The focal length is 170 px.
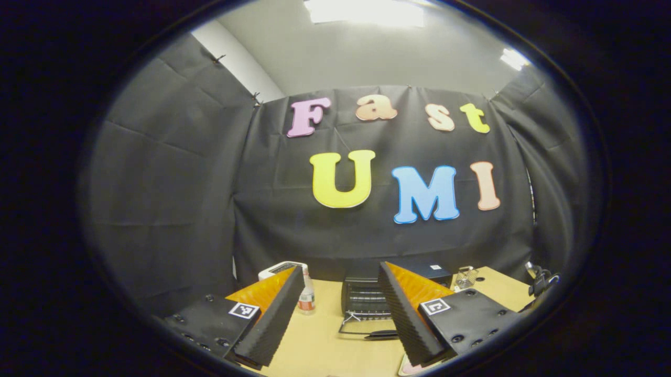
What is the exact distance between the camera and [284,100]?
1173mm

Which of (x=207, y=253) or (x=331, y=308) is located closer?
(x=331, y=308)

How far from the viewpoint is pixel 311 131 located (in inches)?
40.31

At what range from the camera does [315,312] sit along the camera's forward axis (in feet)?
1.562

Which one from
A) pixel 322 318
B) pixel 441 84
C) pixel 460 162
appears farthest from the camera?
pixel 441 84

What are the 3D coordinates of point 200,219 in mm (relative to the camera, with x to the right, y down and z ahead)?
(-692, 159, 648)

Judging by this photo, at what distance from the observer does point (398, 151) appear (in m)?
0.852

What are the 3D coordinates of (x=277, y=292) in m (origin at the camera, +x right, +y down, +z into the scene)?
(-0.040, 0.080, 0.092)

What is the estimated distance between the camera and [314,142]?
3.256ft

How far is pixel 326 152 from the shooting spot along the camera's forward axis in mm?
945

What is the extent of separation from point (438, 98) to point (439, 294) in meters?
1.390

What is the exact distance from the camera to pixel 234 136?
3.129 ft

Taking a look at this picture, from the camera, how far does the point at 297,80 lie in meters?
2.317

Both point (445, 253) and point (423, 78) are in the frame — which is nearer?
point (445, 253)

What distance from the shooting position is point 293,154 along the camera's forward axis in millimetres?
987

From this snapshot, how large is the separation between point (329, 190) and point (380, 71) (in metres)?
2.560

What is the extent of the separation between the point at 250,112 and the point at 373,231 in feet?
4.542

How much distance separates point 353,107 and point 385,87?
36.2cm

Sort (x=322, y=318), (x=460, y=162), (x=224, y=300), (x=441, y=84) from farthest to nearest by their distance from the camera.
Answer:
(x=441, y=84) > (x=460, y=162) > (x=322, y=318) > (x=224, y=300)

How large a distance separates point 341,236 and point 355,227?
0.087 meters

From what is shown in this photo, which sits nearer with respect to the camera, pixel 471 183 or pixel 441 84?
pixel 471 183

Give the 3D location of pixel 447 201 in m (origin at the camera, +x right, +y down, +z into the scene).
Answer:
(0.579, 0.058, 0.722)

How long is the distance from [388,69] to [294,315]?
10.625 feet
